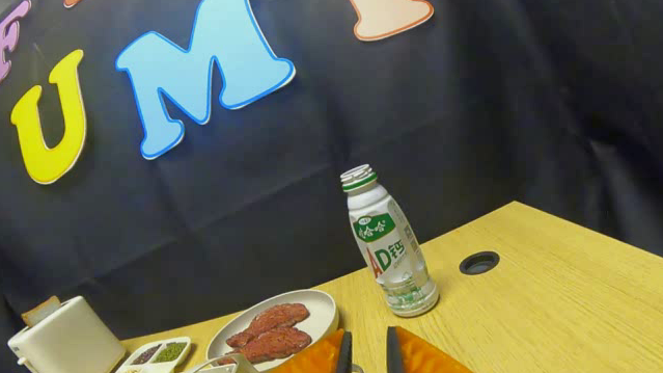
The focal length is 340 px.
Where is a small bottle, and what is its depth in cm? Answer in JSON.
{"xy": [390, 242], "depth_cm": 33.5}
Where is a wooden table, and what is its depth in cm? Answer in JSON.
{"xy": [631, 331], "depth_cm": 19.4}
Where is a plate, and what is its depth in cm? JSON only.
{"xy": [319, 309], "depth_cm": 45.5}
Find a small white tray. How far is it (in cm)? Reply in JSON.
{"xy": [158, 355], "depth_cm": 43.7}
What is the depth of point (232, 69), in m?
0.552
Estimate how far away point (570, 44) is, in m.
0.497
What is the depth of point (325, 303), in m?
0.452
